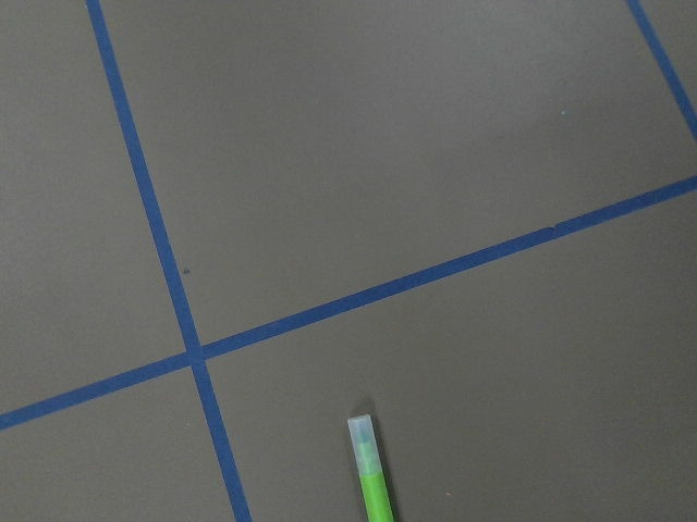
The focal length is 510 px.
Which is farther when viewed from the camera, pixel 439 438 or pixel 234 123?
pixel 234 123

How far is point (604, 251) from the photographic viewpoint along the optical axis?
14.37 inches

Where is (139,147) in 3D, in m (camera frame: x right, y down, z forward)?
(-0.156, -0.087, 0.378)

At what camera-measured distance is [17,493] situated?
1.109ft

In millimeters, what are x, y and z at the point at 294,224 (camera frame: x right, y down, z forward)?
(-39, -28, 369)

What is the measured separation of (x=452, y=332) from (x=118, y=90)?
30.9cm

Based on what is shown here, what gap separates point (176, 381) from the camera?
35.0 cm

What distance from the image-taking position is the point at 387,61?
39.0 cm

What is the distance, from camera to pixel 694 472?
34.0 cm

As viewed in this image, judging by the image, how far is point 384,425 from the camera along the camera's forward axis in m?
0.35

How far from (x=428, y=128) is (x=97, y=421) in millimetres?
315

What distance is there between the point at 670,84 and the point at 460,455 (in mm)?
321

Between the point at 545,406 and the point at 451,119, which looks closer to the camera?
the point at 545,406

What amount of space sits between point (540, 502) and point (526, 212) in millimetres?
200

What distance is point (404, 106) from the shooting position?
0.38 m

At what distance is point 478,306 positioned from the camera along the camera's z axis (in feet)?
1.18

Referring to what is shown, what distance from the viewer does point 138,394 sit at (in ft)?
1.14

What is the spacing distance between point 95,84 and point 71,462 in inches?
10.91

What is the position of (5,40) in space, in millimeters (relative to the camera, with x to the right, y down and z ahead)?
(-269, -175, 394)

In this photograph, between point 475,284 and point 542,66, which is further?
point 542,66
